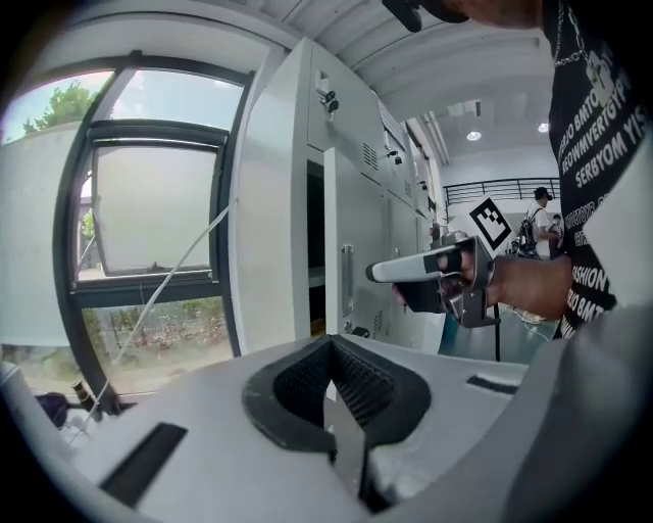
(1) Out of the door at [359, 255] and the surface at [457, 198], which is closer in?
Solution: the door at [359, 255]
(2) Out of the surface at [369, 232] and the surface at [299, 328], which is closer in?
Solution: the surface at [299, 328]
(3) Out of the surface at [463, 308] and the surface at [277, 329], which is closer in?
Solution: the surface at [463, 308]
